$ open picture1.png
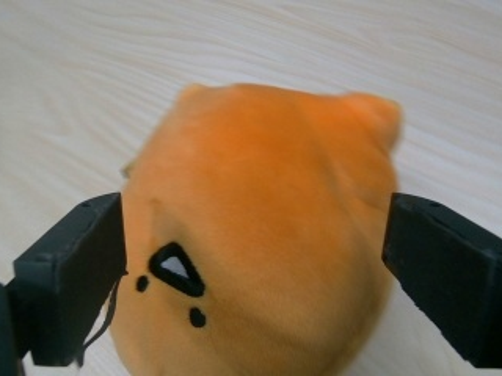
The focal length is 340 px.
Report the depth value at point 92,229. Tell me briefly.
73 millimeters.

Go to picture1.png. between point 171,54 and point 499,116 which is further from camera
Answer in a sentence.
It would be point 171,54.

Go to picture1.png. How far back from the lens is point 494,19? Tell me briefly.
255 millimeters.

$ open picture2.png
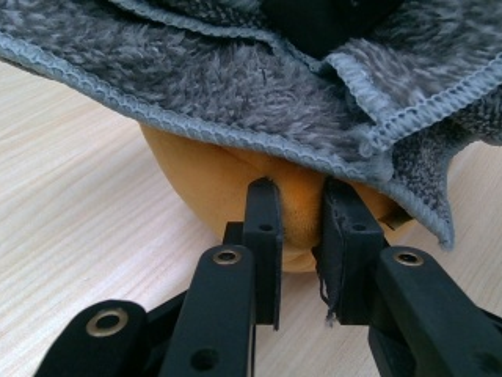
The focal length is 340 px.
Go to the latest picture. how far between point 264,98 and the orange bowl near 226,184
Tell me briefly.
Looks like 32 millimeters.

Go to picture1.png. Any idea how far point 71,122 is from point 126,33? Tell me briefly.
Close to 102 millimeters.

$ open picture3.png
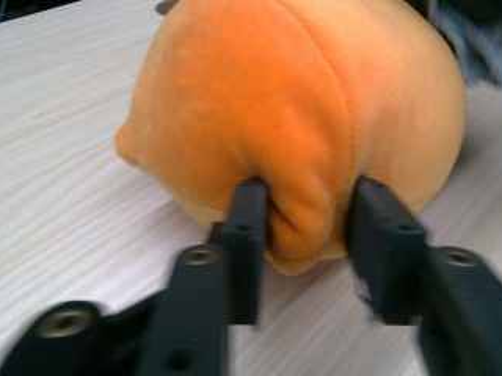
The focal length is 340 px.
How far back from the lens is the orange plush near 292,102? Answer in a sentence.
I'd say 84 millimeters.

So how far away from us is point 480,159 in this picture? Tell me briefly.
195 millimeters.

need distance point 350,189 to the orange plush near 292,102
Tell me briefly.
28 millimeters or so.

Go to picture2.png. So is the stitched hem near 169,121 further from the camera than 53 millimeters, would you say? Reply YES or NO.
YES.

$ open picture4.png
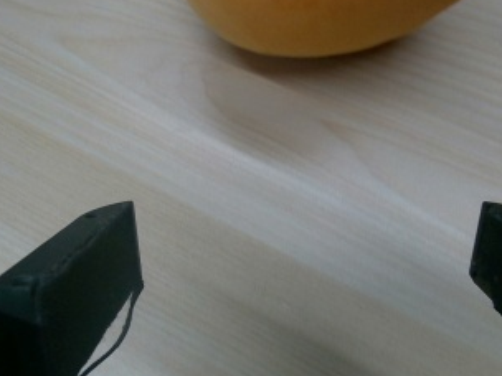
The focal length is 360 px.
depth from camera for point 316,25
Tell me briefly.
Estimated at 150 millimeters.

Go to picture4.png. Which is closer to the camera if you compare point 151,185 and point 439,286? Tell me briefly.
Closer: point 439,286

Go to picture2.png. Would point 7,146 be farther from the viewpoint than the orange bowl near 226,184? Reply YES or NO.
YES.

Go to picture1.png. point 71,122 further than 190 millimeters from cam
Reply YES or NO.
YES.

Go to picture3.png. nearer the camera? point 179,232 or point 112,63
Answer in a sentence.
That would be point 179,232.

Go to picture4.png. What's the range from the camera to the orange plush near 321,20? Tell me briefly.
Roughly 148 millimeters from the viewpoint.

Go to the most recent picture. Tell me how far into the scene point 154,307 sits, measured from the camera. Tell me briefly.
Depth: 146 millimeters.

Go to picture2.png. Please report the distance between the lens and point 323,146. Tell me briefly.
Roughly 102 millimeters.

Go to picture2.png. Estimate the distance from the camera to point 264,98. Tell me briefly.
Roughly 114 millimeters from the viewpoint.

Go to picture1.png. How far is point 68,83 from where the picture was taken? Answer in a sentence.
Point 68,83 sits about 291 millimeters away.

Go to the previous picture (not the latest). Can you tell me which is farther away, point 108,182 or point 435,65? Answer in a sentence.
That's point 108,182.

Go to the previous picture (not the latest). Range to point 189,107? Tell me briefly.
Close to 98 millimeters.

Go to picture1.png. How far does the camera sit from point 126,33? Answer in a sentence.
I'd estimate 307 millimeters.

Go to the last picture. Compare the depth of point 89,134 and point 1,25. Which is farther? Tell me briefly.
Point 1,25, I'd say.

